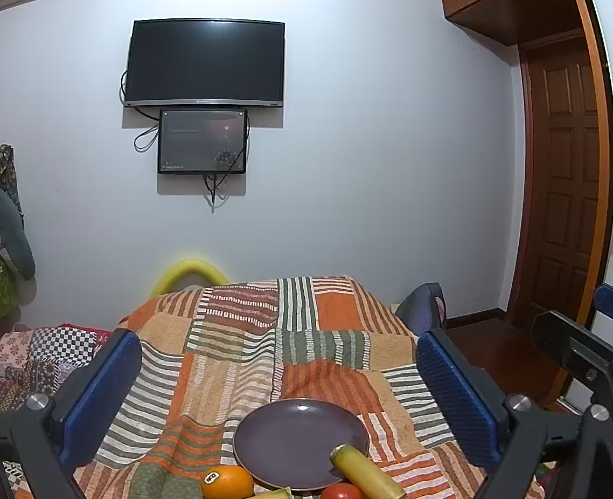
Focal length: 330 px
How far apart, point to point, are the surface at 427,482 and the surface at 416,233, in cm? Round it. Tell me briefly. Measured in 3D, the distance from the surface at 427,482 to the surface at 416,233 is 161 cm.
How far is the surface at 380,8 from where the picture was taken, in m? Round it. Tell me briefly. From the lens, the surface at 380,8 is about 1.49 m away.
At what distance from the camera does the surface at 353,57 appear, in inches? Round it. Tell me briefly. Seen from the camera, the surface at 353,57 lies at a depth of 60 in.
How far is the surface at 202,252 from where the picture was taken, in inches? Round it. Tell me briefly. The estimated depth of the surface at 202,252 from the camera is 60 in.
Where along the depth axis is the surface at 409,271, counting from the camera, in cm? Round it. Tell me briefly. The depth of the surface at 409,271 is 188 cm.
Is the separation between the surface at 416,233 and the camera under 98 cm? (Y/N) N
